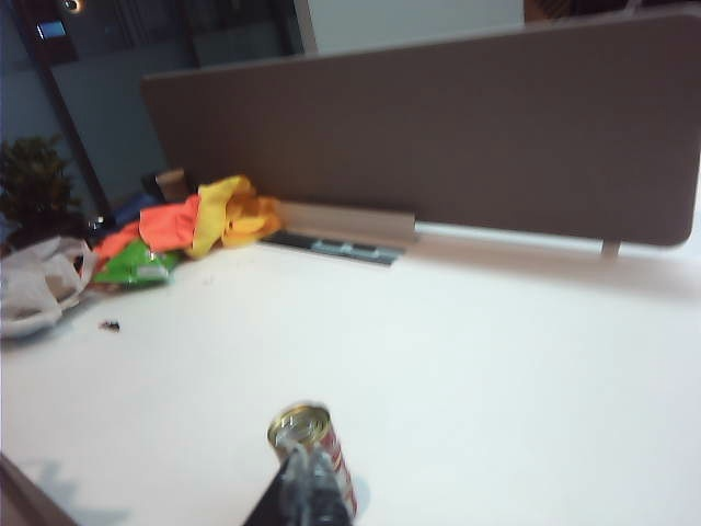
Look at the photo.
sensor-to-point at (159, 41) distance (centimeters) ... 395.5
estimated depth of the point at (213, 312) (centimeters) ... 83.4
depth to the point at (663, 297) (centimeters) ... 64.9
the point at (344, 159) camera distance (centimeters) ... 94.6
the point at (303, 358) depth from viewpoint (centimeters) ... 67.5
